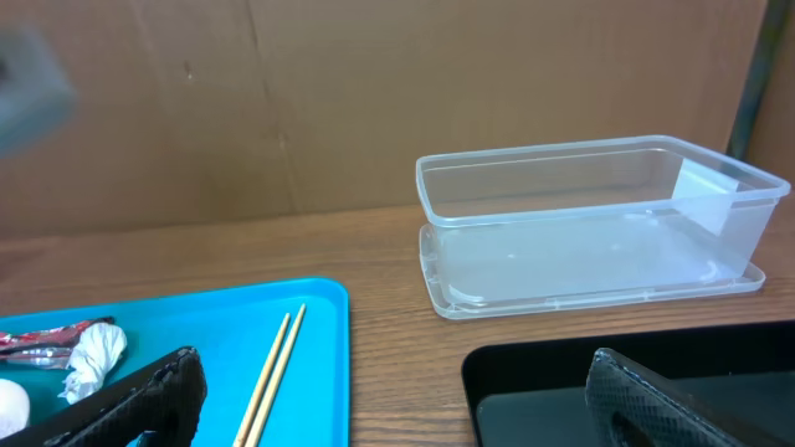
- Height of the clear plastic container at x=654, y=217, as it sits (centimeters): 10
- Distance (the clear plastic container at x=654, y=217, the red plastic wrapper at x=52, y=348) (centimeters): 58
